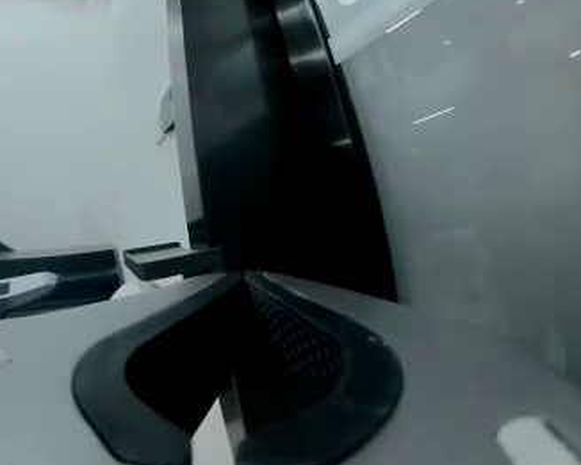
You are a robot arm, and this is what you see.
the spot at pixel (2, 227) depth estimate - 2.13m
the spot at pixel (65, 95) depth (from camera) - 2.36m
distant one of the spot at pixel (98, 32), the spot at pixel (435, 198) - the spot at pixel (98, 32)
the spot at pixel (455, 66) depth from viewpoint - 0.27m
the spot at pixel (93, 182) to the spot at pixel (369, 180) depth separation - 2.32m
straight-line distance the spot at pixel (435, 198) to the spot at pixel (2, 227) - 3.86m
